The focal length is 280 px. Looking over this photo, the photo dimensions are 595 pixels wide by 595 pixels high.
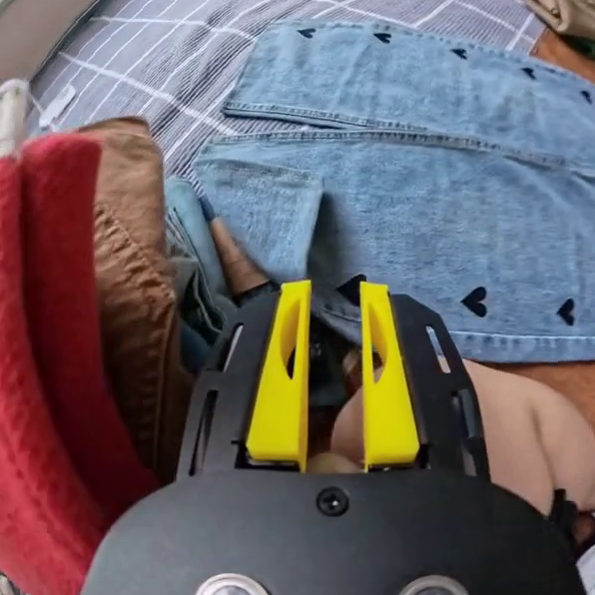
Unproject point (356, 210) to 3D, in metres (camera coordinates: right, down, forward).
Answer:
(0.132, -0.199, 0.608)

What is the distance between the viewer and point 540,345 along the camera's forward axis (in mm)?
478

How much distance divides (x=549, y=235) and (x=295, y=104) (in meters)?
0.790

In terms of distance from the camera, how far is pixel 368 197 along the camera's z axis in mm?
608

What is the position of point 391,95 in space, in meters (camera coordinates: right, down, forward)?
(0.251, -0.574, 0.639)

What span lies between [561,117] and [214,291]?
1.173 m

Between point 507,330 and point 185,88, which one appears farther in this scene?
point 185,88

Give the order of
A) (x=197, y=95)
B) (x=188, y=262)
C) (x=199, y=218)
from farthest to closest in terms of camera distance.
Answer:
1. (x=197, y=95)
2. (x=199, y=218)
3. (x=188, y=262)

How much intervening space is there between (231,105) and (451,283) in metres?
0.828

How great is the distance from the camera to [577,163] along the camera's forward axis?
503 millimetres

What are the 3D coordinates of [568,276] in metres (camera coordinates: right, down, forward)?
(0.674, -0.048, 0.490)

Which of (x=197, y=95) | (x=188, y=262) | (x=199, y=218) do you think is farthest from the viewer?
(x=197, y=95)

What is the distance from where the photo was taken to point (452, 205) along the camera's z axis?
0.570 m

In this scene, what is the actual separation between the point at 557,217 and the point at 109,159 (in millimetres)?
959

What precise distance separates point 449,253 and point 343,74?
2.055 ft

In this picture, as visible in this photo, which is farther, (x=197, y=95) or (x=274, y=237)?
(x=197, y=95)

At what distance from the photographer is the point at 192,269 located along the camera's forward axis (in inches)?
19.28

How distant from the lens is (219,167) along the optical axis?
1.928 ft

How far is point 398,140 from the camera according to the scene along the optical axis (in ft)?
2.023

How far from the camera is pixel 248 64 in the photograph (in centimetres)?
76.9

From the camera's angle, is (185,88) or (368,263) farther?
(185,88)

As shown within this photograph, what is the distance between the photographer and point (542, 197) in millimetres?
519

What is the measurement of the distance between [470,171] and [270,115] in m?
0.578
